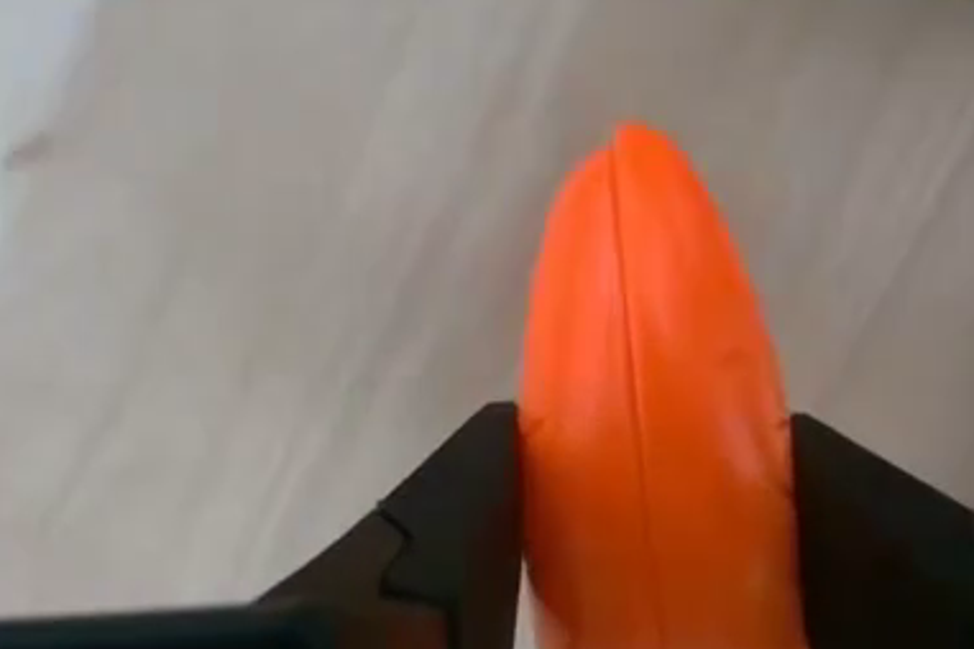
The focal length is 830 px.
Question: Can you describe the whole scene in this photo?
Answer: A smooth, bright orange object with a rounded, tapered tip and a seam along its length is held between two black gripper jaws. Behind it is a pale, greyish-beige surface with faint diagonal streaks.

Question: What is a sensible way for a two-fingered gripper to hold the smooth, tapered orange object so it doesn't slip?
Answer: Squeeze it firmly from both sides

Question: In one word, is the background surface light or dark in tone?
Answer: Light

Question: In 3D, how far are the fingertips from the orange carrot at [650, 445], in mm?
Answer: About 18 millimetres

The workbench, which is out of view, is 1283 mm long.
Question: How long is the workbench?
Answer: The workbench is 1283 mm long.

